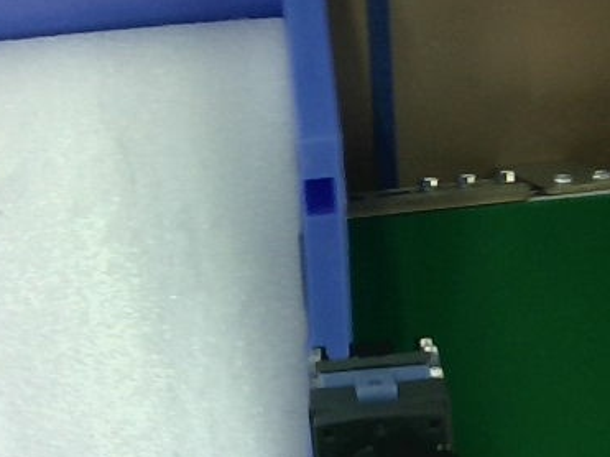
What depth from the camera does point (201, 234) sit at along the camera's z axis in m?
0.312

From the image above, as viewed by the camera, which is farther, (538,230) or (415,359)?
(538,230)

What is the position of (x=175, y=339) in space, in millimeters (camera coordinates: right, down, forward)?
(-54, 46, 317)

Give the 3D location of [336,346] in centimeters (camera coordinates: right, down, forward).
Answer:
(0.9, 3.2, 21.0)

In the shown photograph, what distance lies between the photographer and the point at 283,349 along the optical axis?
0.320 metres

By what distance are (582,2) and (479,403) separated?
0.180 metres

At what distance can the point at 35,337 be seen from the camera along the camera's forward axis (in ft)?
1.032

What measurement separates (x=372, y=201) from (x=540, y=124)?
0.332ft

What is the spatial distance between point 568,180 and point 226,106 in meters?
0.137

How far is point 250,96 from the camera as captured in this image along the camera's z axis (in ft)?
0.993

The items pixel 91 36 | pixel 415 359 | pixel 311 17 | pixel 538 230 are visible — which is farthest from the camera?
pixel 91 36

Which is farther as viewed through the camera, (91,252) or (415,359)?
(91,252)

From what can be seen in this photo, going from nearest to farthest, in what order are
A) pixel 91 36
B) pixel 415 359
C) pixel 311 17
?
pixel 415 359
pixel 311 17
pixel 91 36

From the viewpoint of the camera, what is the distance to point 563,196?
277 millimetres

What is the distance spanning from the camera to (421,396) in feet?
0.522

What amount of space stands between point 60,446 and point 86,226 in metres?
0.095

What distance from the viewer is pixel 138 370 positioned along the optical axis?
31.8 centimetres

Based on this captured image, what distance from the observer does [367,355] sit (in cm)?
18.4

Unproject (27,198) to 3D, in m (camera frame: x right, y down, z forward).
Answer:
(-0.110, -0.012, 0.305)

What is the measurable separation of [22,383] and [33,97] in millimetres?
117

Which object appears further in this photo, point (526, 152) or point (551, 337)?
point (526, 152)

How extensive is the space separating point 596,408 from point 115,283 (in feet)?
0.645

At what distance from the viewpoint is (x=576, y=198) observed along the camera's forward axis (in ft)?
0.906
